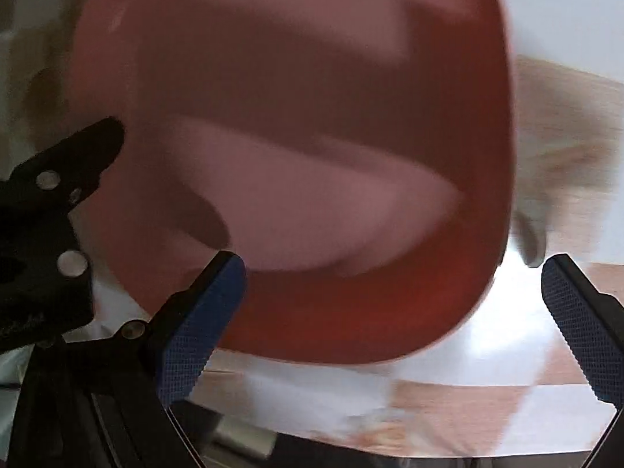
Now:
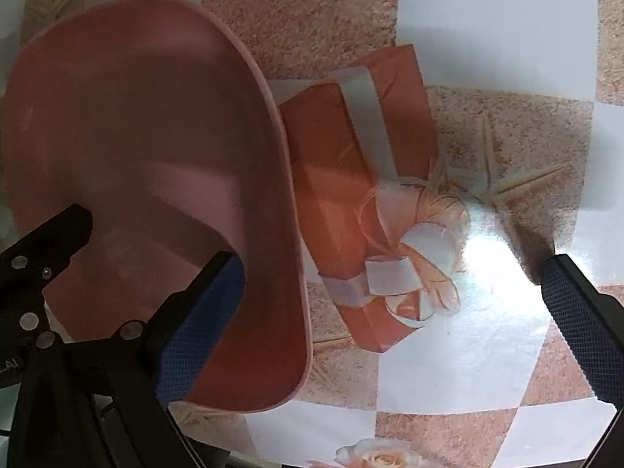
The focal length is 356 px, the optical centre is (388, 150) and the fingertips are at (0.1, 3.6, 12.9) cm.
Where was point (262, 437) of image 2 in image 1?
[264, 403]
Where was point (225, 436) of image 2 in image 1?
[222, 401]
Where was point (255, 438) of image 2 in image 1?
[257, 404]
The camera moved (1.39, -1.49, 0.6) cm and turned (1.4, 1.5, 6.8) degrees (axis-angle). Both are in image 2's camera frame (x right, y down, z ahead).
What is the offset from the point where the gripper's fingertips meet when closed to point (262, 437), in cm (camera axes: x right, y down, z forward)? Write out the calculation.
Match in image 1: (264, 403)
Lens distortion: too large to triangulate
Depth ≈ 14.7 cm
Right of the camera ≈ -7.4 cm
Down from the camera ≈ 16.7 cm
From the fingertips = (right, down, depth) - fingertips = (-7.4, 16.7, 14.7) - (0.1, 3.6, 12.9) = (-7.5, 13.1, 1.8) cm
Between the fingers? no
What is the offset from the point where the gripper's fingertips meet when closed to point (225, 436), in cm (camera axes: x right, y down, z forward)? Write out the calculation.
Match in image 1: (222, 401)
Lens distortion: too large to triangulate
Depth ≈ 14.8 cm
Right of the camera ≈ -10.1 cm
Down from the camera ≈ 17.6 cm
From the fingertips = (right, down, depth) - fingertips = (-10.1, 17.6, 14.8) - (0.1, 3.6, 12.9) = (-10.2, 14.0, 1.9) cm
Between the fingers? no
